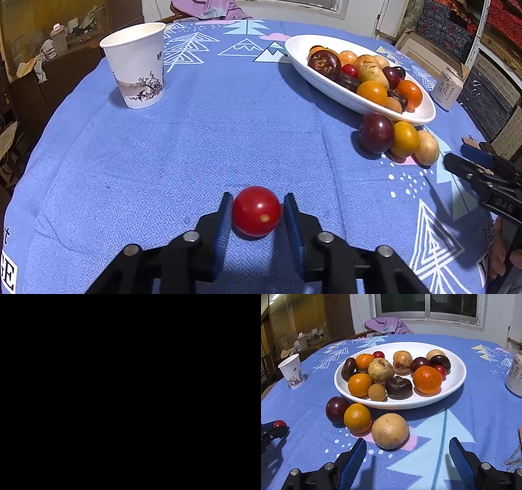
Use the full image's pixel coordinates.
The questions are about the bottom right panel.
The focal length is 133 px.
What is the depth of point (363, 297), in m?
0.97
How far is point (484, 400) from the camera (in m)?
0.21
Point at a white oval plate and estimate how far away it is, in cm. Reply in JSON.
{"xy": [455, 365], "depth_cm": 25.7}
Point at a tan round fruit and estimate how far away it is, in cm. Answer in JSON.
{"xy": [389, 430], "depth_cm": 13.8}
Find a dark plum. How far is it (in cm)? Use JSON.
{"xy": [337, 409], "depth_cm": 16.0}
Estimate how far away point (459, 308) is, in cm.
102.2
